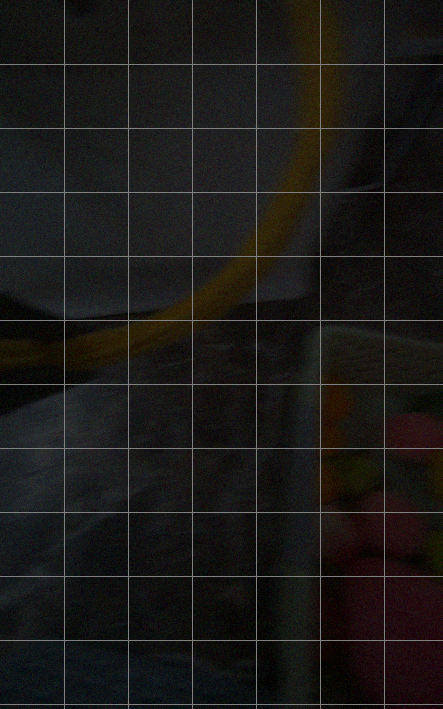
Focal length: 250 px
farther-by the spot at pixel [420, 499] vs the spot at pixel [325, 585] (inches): 1.1
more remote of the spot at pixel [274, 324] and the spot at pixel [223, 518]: spot at pixel [274, 324]
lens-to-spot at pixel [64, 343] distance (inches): 3.1
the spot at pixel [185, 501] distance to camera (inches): 7.8
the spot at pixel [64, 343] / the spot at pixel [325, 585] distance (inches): 8.7
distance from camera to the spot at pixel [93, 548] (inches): 7.1
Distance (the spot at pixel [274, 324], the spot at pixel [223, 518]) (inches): 7.6
